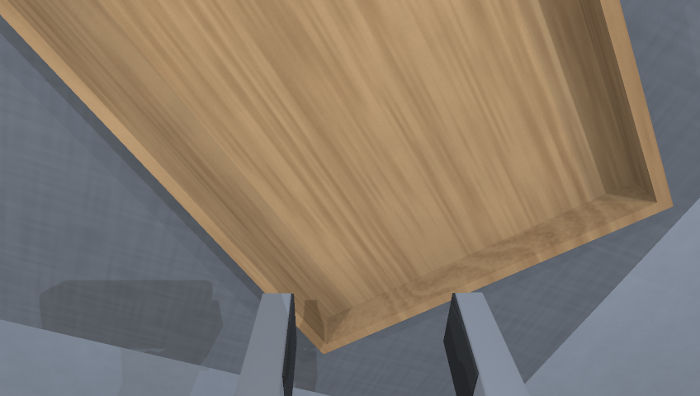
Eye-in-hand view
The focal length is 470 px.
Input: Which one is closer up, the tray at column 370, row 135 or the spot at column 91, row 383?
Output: the tray at column 370, row 135
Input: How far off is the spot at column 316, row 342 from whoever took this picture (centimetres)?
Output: 26.1 centimetres
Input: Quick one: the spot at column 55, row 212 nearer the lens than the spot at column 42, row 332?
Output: yep
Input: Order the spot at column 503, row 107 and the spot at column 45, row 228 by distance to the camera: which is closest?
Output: the spot at column 503, row 107
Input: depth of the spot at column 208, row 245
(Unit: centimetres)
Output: 25.2 centimetres
